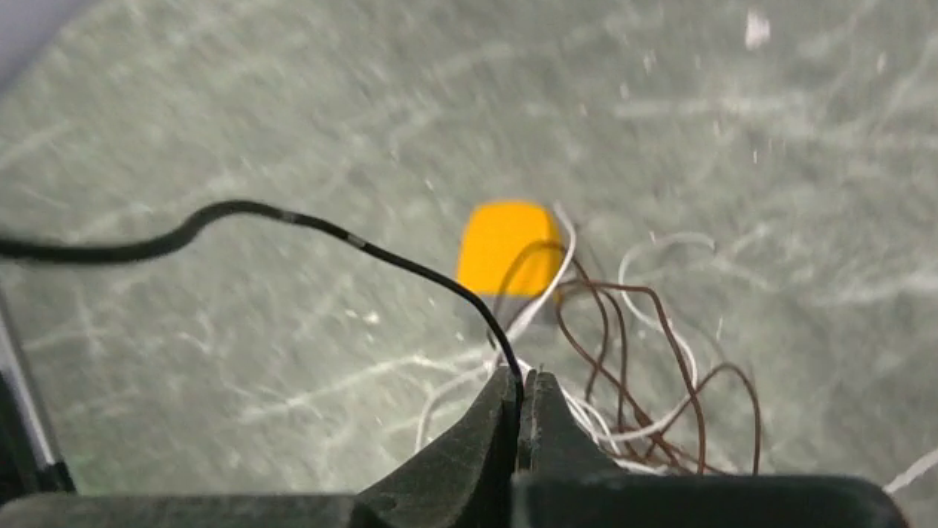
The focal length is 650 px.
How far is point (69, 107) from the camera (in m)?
0.415
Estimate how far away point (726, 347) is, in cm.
26.6
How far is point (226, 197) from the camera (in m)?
0.361
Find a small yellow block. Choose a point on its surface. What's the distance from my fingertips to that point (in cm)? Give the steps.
Where the fingertips would meet: at (527, 384), depth ≈ 14.9 cm
Small yellow block: at (507, 225), depth ≈ 28.1 cm
Ahead = object depth - fingertip depth = 28.1 - 14.9 = 13.2 cm
Right of the fingertips ≈ -1.4 cm
Down from the fingertips ≈ -5.3 cm
Straight-line distance = √(ahead² + right² + down²) = √(13.2² + (-1.4)² + (-5.3)²) = 14.3 cm
